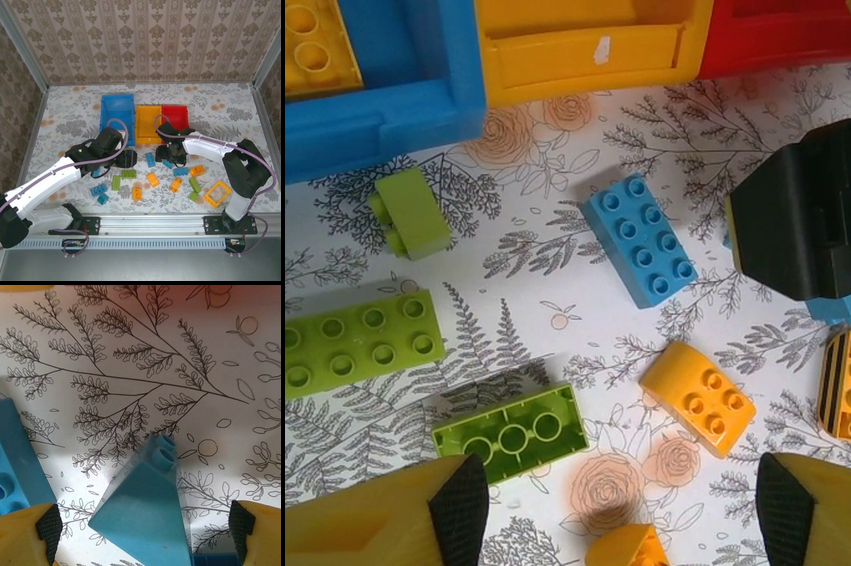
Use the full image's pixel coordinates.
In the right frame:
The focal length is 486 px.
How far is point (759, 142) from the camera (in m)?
0.298
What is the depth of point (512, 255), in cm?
24.3
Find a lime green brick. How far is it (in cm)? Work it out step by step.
Location: (509, 432)
Endpoints: (500, 406), (522, 472)
Span in the image = sqrt((522 - 500)**2 + (472 - 406)**2) = 70 px
Actual span ~ 3.1 cm
Distance from the camera = focal length * actual span / span in the image = 486 * 3.1 / 70 = 21.5 cm
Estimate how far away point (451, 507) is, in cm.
7.6
